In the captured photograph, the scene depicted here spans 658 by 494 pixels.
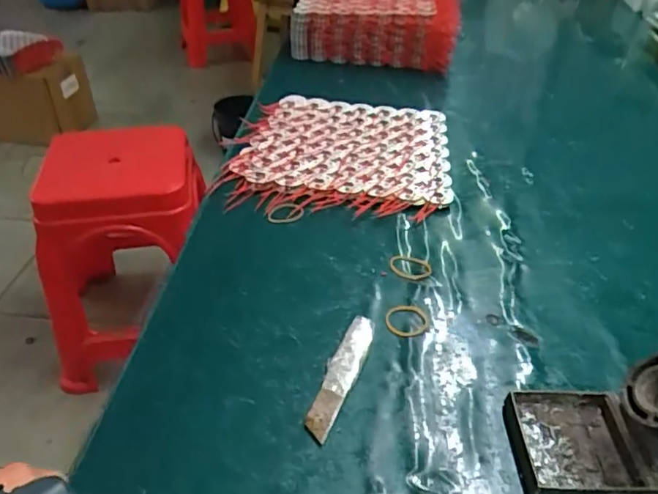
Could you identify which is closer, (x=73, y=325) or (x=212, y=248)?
(x=212, y=248)

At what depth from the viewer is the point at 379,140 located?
645mm

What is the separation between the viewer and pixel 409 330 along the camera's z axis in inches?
16.73

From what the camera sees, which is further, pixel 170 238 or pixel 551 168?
pixel 170 238

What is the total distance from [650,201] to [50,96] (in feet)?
5.678

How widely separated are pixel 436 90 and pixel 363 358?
0.514 m

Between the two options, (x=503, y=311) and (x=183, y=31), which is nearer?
(x=503, y=311)

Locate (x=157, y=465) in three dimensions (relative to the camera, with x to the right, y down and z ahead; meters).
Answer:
(-0.102, 0.130, 0.332)

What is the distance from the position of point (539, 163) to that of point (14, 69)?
166.0 centimetres

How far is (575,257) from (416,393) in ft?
0.731

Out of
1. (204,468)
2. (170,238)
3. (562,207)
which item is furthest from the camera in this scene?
(170,238)

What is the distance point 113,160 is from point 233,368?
0.795 metres

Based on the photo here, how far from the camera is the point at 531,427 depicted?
0.356 metres

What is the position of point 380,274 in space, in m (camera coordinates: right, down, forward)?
(0.045, 0.024, 0.477)

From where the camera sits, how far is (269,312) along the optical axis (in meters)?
0.431

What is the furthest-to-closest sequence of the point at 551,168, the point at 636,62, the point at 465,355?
the point at 636,62 > the point at 551,168 > the point at 465,355

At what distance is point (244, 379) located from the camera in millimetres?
385

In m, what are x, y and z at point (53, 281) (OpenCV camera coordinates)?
(-0.529, 0.067, 1.065)

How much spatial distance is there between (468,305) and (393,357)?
3.40 inches

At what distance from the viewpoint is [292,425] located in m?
0.360

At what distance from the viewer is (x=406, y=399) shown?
0.377 m

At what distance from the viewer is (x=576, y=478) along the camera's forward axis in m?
0.330

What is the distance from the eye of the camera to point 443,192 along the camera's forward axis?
568mm
